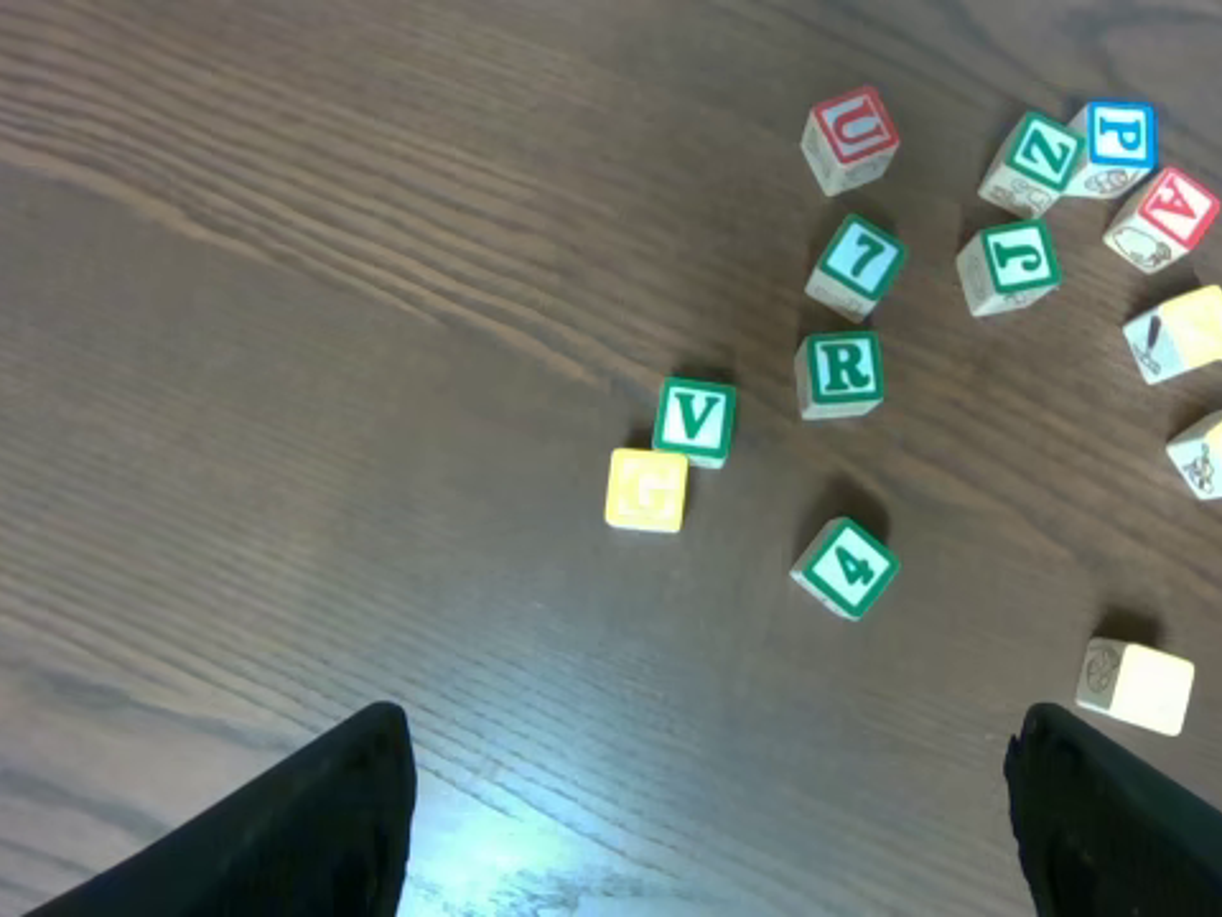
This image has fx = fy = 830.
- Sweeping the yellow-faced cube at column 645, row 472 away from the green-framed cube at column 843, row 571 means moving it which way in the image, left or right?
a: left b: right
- a
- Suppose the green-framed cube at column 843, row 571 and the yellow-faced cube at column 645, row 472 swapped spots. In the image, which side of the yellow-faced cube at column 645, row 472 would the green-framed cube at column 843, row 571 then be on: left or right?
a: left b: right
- a
